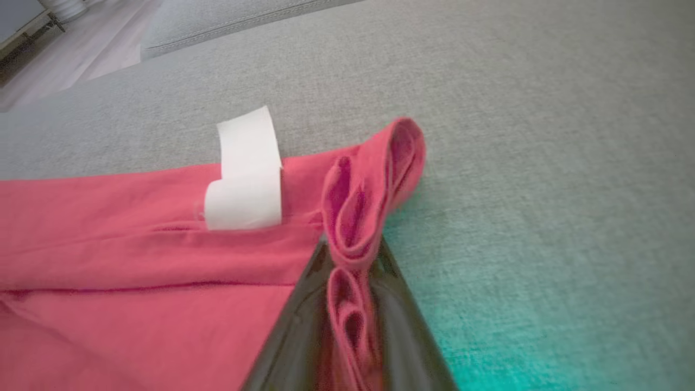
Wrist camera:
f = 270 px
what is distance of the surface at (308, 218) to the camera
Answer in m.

The depth is 0.099 meters.

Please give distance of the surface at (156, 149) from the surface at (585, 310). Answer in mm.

Approximately 201 millimeters.

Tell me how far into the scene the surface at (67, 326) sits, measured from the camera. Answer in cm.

I'd estimate 8.7 centimeters.

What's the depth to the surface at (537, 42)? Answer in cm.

It's 15.1 centimeters away.

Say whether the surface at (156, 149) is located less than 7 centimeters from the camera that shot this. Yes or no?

No.

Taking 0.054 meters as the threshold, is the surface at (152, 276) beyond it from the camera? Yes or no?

Yes.

